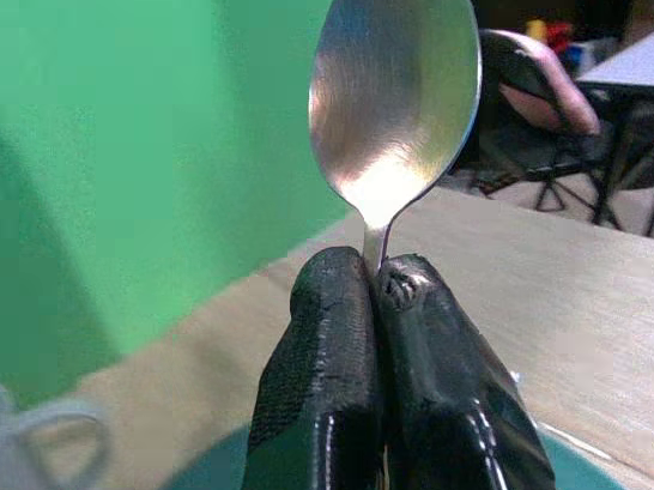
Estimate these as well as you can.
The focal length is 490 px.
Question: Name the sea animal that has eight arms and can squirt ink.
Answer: An octopus.

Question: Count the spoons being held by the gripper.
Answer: One spoon.

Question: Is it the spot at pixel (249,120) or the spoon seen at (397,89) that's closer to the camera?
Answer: The spoon seen at (397,89).

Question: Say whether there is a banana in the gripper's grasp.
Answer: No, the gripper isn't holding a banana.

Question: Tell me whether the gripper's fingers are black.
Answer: Yes, they're black.

